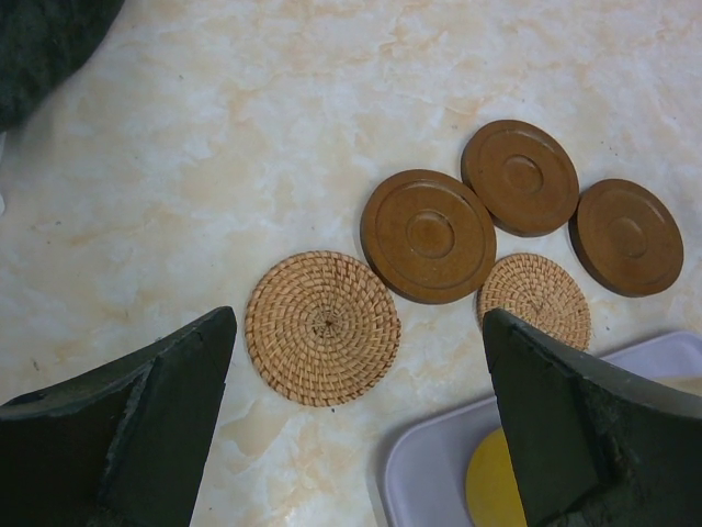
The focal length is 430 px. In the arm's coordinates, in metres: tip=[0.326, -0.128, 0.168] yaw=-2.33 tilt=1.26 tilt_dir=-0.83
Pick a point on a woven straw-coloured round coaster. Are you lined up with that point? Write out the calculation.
Woven straw-coloured round coaster: at (323, 323)
Going straight down, the gripper lands at: (314, 374)
Offset right in the image ≈ 0.004 m
Offset up in the image ≈ 0.035 m
Image right, in the arm's axes = (cos(yaw), sin(yaw)) = (cos(-2.33), sin(-2.33)) = (-0.688, -0.725)
Image up, in the arm's axes = (-sin(yaw), cos(yaw)) = (0.725, -0.688)
Move = offset right * image right + offset up * image up = 0.004 * (-0.688, -0.725) + 0.035 * (0.725, -0.688) = (0.023, -0.027) m
New position = tip + move = (0.326, -0.128) + (0.023, -0.027) = (0.349, -0.155) m
Distance to move = sqrt(0.023^2 + (-0.027)^2) = 0.035 m
Lined up (within 0.02 m)? 0.035 >= 0.02, so no
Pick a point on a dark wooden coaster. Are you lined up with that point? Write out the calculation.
Dark wooden coaster: at (428, 230)
Going straight down, the gripper lands at: (314, 374)
Offset right in the image ≈ 0.084 m
Offset up in the image ≈ 0.111 m
Image right, in the arm's axes = (cos(yaw), sin(yaw)) = (cos(-2.33), sin(-2.33)) = (-0.688, -0.725)
Image up, in the arm's axes = (-sin(yaw), cos(yaw)) = (0.725, -0.688)
Move = offset right * image right + offset up * image up = 0.084 * (-0.688, -0.725) + 0.111 * (0.725, -0.688) = (0.023, -0.137) m
New position = tip + move = (0.326, -0.128) + (0.023, -0.137) = (0.349, -0.265) m
Distance to move = sqrt(0.023^2 + (-0.137)^2) = 0.139 m
Lined up (within 0.02 m)? 0.139 >= 0.02, so no
